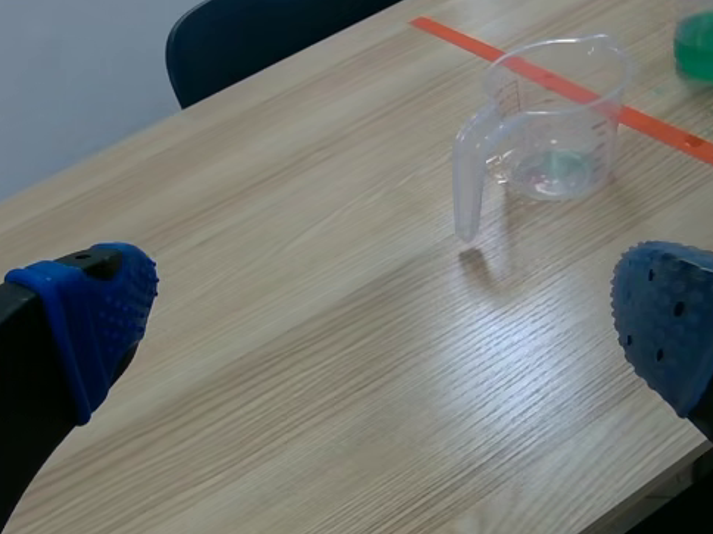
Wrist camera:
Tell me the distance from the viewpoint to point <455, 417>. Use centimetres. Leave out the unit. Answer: 32.4
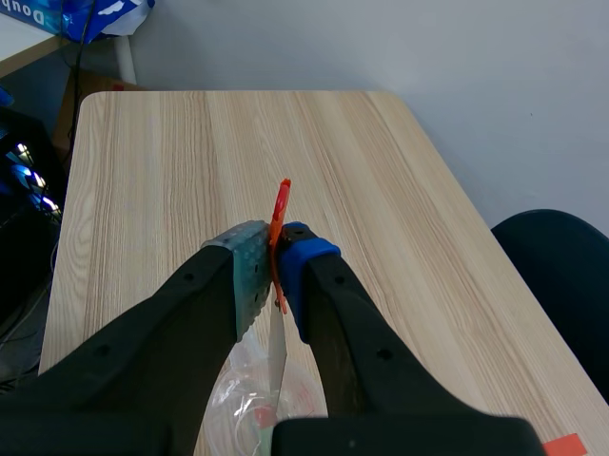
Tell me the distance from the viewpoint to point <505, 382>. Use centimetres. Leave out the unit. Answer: 42.9
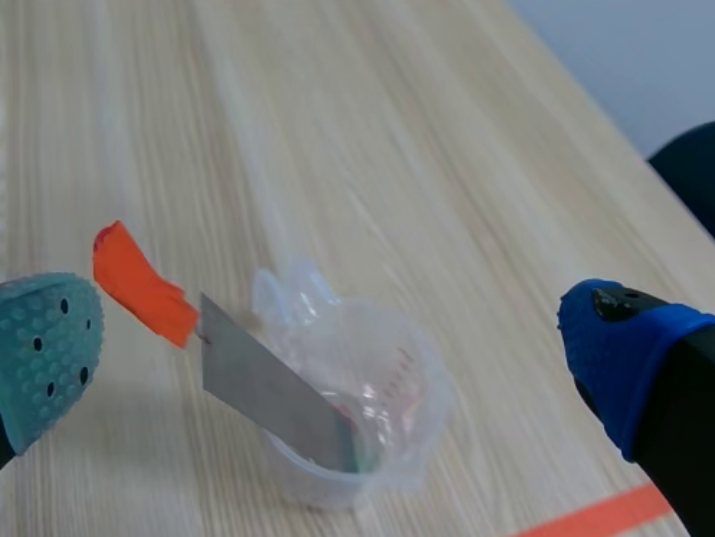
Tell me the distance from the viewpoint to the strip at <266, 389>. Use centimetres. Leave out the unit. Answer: 25.6
